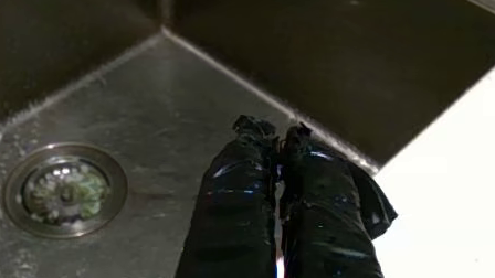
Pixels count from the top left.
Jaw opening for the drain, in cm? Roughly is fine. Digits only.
11

